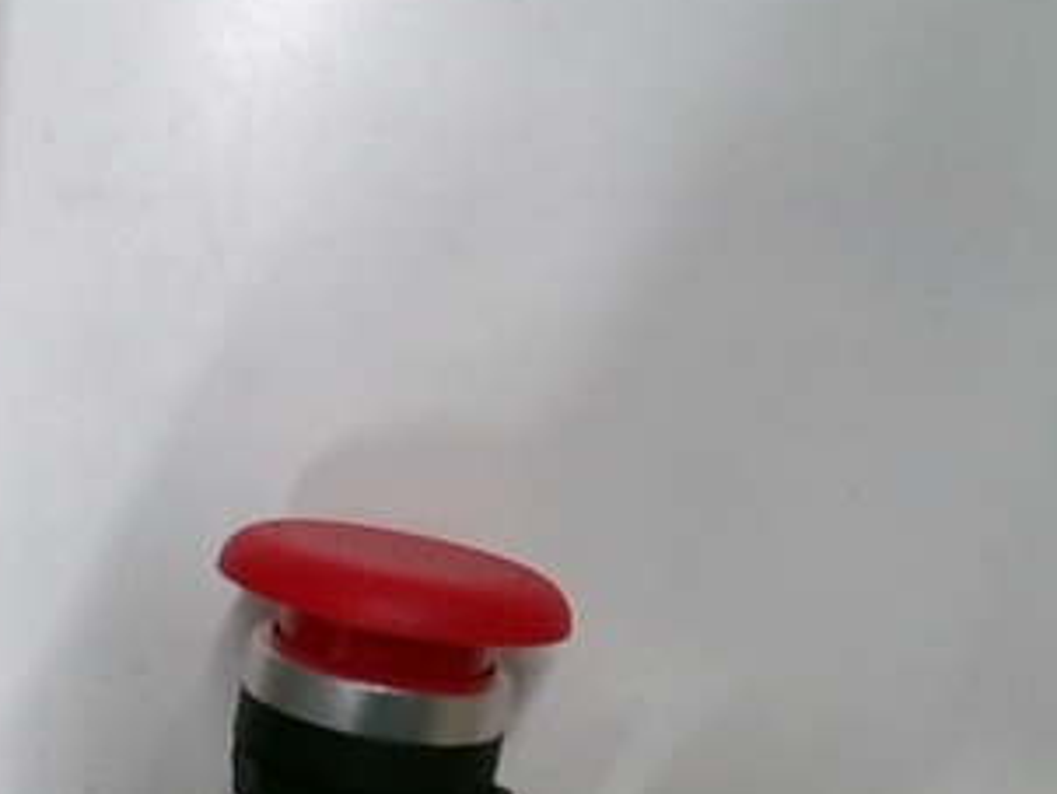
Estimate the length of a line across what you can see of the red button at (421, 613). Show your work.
True size ≈ 3.5 cm
Edge pixels: (227, 575), (554, 640)
Apparent size = √((554 − 227)² + (640 − 575)²) = 333 px
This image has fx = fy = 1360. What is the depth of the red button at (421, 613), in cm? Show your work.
Distance = focal length × true size ÷ apparent size = 1360 × 3.5 ÷ 333 = 14.3 cm
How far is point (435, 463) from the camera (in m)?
0.167
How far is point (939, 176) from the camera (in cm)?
16.5
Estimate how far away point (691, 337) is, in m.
0.166
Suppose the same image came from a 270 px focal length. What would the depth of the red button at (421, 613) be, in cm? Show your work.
Distance = focal length × true size ÷ apparent size = 270 × 3.5 ÷ 333 = 2.8 cm
